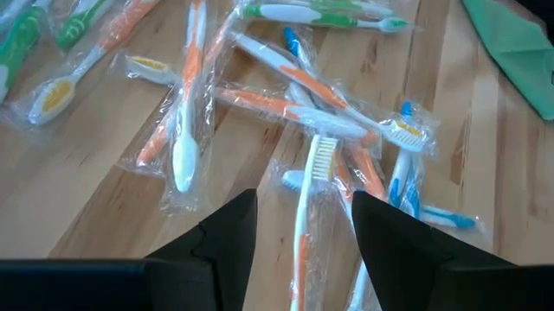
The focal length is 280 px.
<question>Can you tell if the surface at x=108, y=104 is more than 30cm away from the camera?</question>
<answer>nope</answer>
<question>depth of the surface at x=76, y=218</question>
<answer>6.2in</answer>
